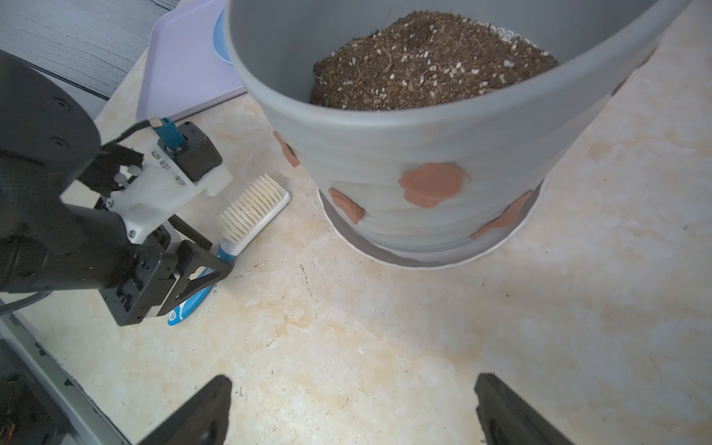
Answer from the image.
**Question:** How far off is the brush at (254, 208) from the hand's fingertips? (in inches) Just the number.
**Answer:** 9.4

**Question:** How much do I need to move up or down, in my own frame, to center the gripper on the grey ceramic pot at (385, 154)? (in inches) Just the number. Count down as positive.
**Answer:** -2.9

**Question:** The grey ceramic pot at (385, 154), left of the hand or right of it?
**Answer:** right

